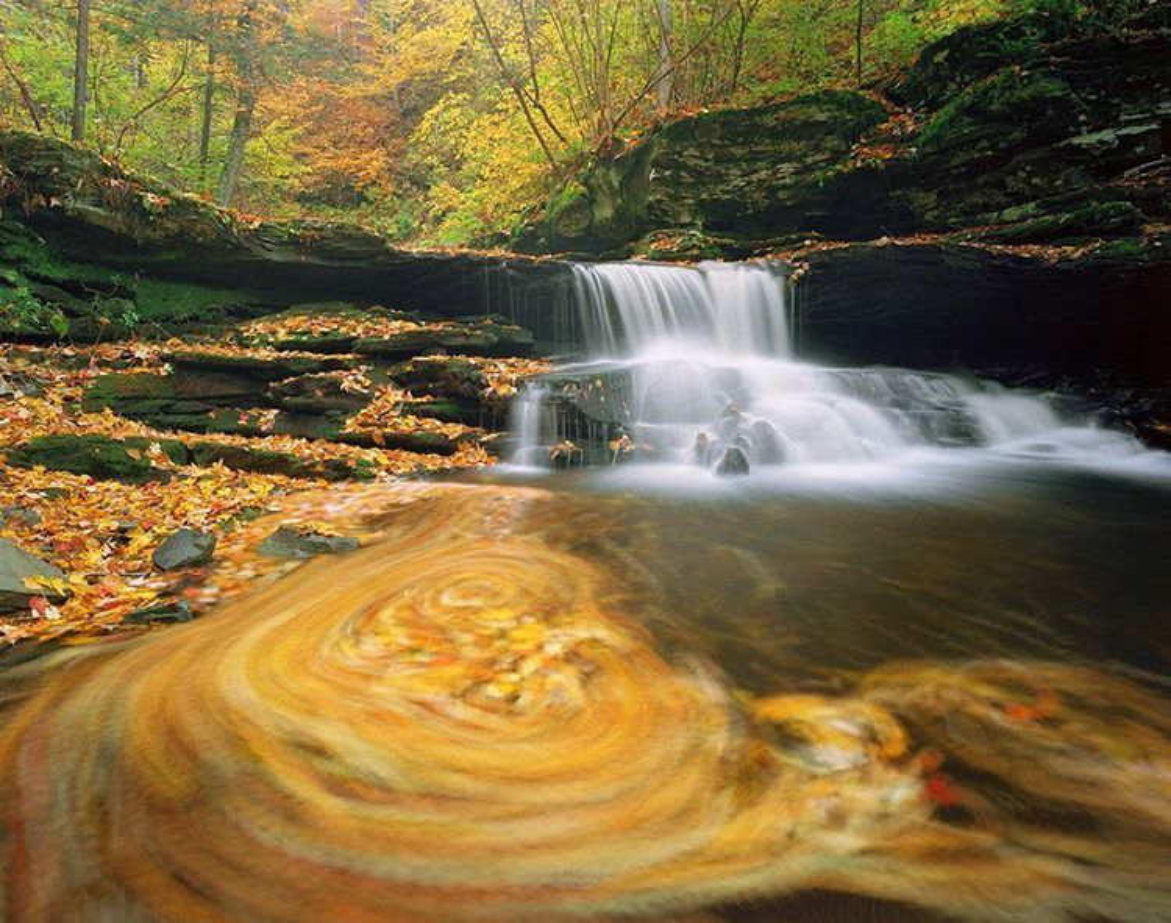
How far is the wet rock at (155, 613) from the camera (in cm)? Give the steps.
Edges: (125, 620), (195, 611)
Real size ≈ 37.5 cm
Size in the image = √((195 − 125)² + (620 − 611)²) = 71 px
Focal length ≈ 560 px
Depth = focal length × real size / size in the image = 560 × 37.5 / 71 = 295.8 cm
